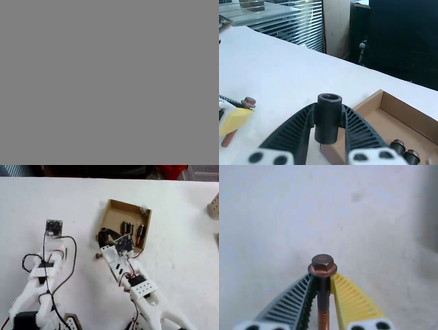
Which one is closer to the lens, the spot at (268,98) or the black sleeve seen at (329,116), in this image?
a: the spot at (268,98) b: the black sleeve seen at (329,116)
Answer:
b: the black sleeve seen at (329,116)
Distance, the spot at (416,105) to the spot at (268,98)?
a: 18 centimetres b: 32 centimetres
Answer:
b: 32 centimetres
depth of the spot at (414,106)
a: 6 centimetres b: 34 centimetres c: 11 centimetres d: 19 centimetres
Answer:
b: 34 centimetres
In this image, which is closer: the spot at (227,107) or the spot at (268,115)?
a: the spot at (227,107) b: the spot at (268,115)
Answer:
a: the spot at (227,107)
